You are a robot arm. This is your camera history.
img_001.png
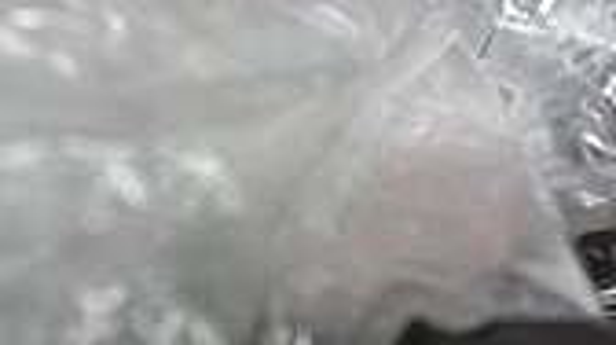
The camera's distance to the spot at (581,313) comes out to 5.3 inches.
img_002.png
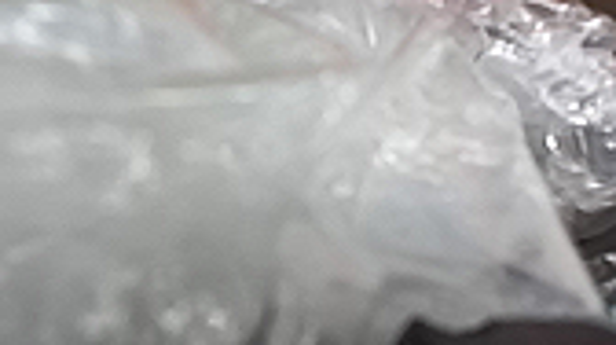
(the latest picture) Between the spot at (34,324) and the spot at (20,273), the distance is 0.6 inches.
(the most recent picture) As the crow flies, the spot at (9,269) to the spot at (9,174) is 1.1 inches.
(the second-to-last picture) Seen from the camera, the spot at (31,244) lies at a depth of 3.3 inches.
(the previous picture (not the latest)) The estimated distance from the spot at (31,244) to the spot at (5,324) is 0.8 inches.
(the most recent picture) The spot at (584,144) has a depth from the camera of 5.0 inches.
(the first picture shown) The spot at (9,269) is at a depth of 3.3 inches.
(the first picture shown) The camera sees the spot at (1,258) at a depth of 3.4 inches.
